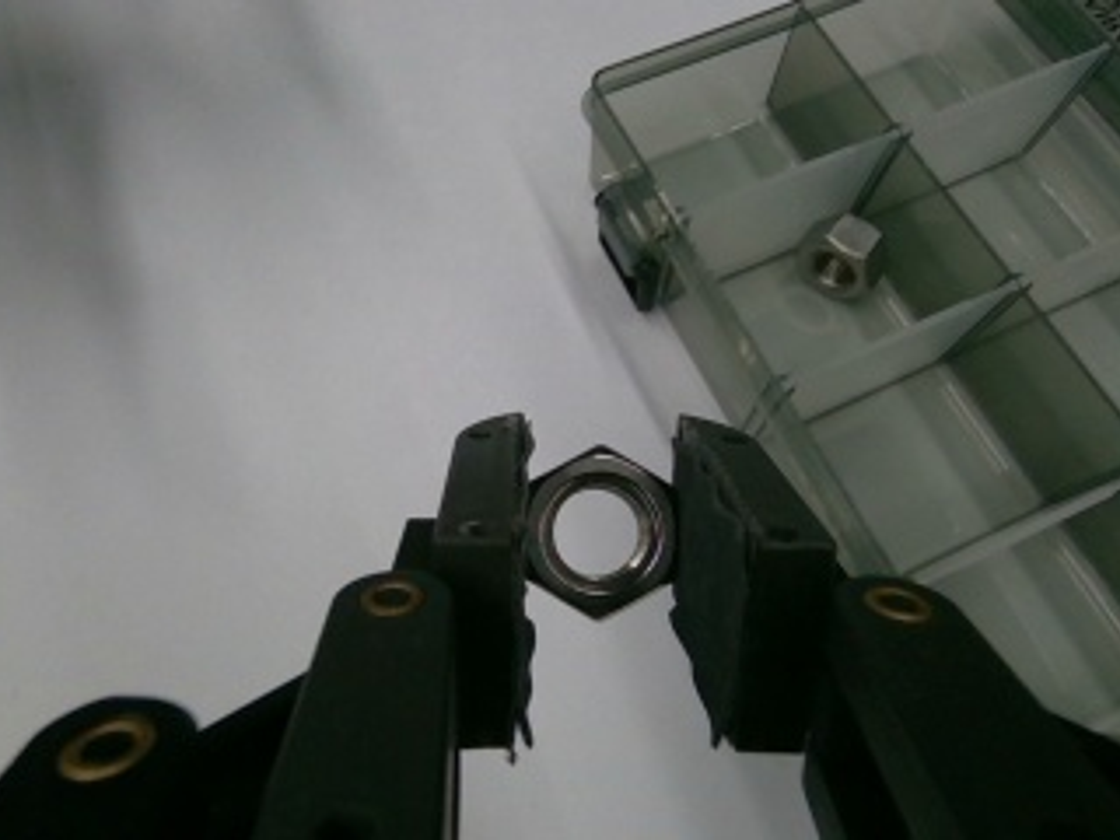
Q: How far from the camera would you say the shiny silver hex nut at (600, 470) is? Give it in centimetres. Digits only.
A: 9.0
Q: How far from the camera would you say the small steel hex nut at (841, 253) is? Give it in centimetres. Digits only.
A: 20.1
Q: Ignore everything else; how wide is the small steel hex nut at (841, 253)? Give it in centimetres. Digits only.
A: 2.1
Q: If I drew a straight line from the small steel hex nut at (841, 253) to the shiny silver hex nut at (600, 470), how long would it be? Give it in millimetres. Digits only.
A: 144
